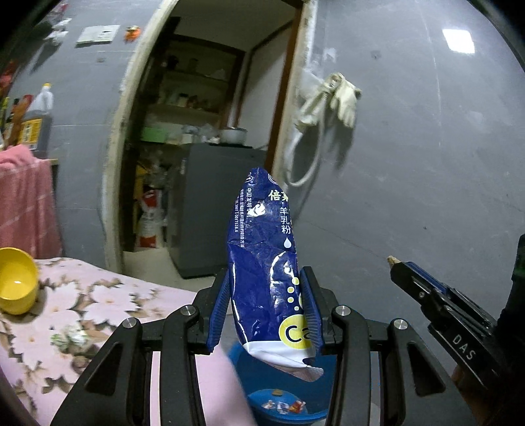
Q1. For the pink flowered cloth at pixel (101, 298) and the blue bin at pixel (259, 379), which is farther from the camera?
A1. blue bin

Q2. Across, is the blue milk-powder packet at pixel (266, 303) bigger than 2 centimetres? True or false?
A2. true

